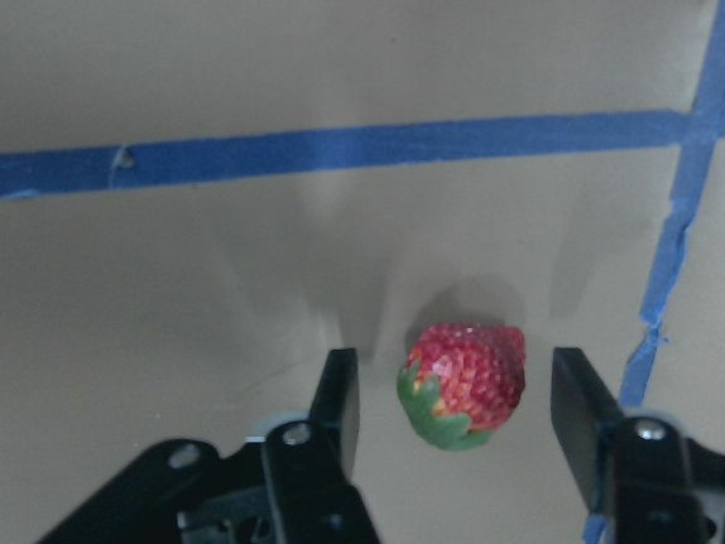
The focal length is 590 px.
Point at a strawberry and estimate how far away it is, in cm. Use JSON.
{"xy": [461, 376], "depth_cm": 14.3}
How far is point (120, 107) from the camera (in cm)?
11.8
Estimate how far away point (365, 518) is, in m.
0.081
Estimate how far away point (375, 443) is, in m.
0.181
